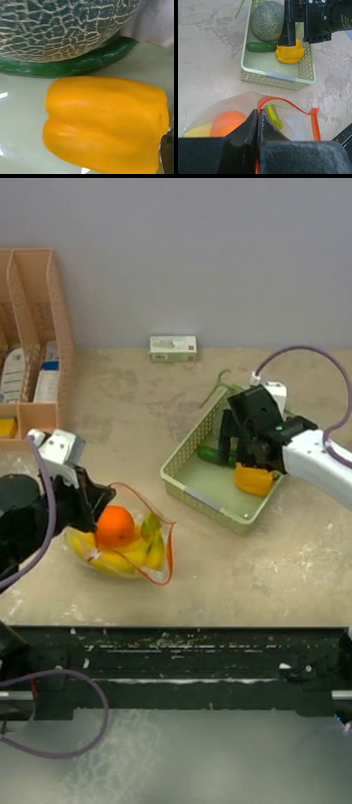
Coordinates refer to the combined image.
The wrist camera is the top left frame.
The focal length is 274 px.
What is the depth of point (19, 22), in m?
0.112
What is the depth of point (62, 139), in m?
0.174
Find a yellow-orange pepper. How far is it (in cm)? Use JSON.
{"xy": [104, 124], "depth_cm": 16.4}
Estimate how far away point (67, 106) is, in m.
0.169
